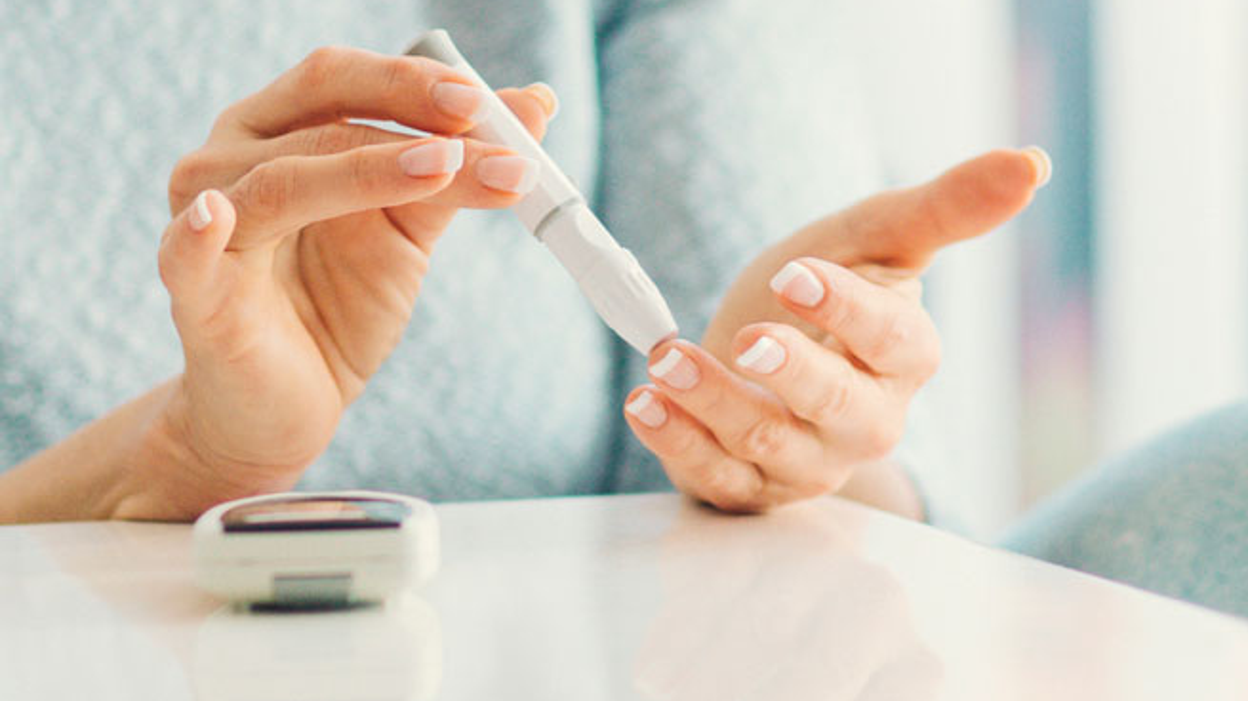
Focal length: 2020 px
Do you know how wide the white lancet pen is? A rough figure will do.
15mm
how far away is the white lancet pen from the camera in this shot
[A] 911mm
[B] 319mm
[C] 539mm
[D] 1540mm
C
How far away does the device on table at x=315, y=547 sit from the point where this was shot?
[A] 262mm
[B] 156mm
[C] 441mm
C
